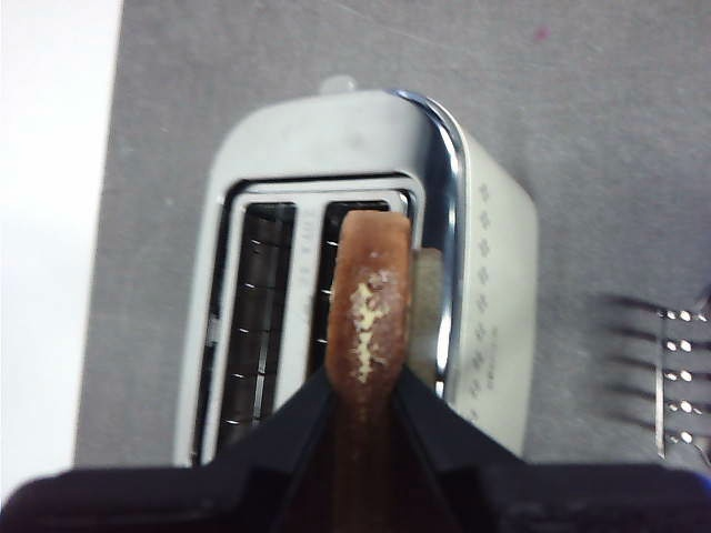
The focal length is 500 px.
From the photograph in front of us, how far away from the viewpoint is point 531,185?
1.227 ft

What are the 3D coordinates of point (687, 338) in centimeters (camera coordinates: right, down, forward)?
(20.4, 4.5, 32.0)

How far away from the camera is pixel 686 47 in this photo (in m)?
0.331

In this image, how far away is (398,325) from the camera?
10.6 cm

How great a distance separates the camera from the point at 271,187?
0.267 metres

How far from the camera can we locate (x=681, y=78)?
0.331m

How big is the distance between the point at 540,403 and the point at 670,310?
0.346ft

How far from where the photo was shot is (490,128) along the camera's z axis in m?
0.394

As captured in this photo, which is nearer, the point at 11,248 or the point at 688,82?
the point at 688,82

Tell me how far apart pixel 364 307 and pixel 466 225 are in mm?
129

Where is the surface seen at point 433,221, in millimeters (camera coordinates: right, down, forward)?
(30, -20, 218)

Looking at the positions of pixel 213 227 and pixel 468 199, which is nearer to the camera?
pixel 468 199

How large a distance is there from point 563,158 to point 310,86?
249 mm

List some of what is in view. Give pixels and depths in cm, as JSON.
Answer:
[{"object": "crust", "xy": [367, 312], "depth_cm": 10.4}]

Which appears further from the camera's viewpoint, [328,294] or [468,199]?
[328,294]

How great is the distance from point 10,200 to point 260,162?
444 mm

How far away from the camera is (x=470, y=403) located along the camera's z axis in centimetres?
23.3

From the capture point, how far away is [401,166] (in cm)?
22.7
